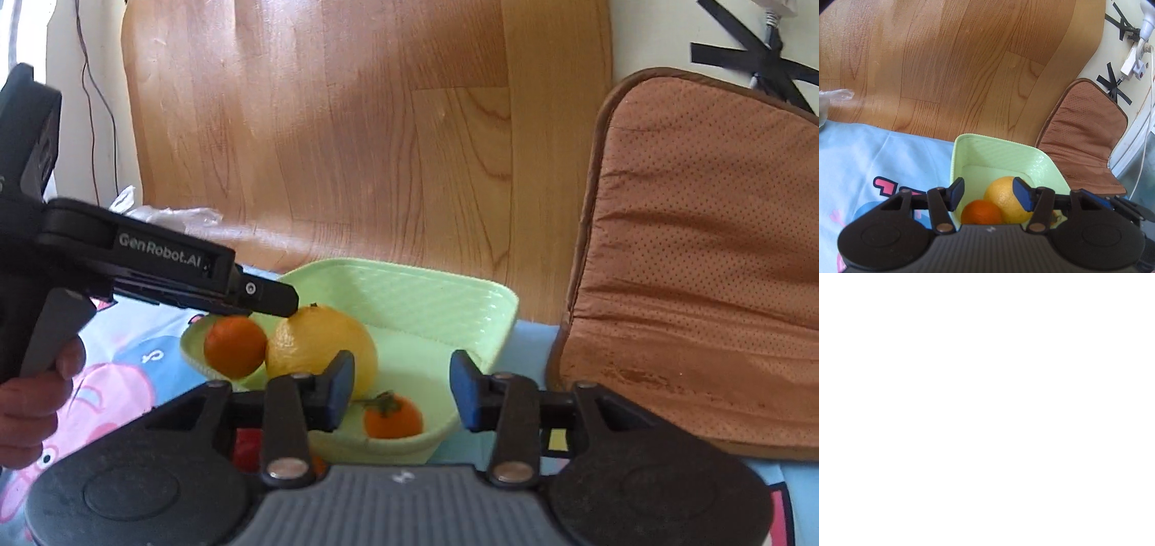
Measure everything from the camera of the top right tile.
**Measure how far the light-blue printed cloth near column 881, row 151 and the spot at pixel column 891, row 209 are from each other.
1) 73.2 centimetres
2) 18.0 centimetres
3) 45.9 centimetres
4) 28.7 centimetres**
2

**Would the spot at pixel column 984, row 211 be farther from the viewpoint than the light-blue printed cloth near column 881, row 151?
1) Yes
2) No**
2

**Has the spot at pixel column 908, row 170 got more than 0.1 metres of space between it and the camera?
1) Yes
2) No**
1

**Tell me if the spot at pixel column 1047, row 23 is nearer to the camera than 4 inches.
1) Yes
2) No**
2

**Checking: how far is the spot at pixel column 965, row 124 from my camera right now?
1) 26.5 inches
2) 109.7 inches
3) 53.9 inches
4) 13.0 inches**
4

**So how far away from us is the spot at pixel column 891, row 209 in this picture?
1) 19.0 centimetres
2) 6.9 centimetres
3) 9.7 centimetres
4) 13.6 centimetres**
2

